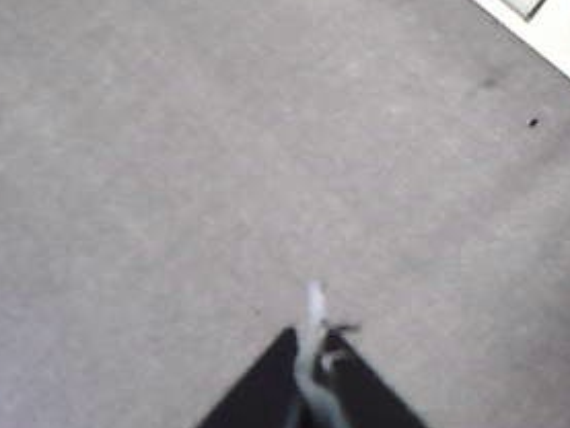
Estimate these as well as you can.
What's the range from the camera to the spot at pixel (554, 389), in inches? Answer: 13.9 inches
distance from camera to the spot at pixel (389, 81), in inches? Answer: 14.6 inches
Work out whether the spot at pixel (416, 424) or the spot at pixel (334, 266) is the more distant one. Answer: The spot at pixel (334, 266)
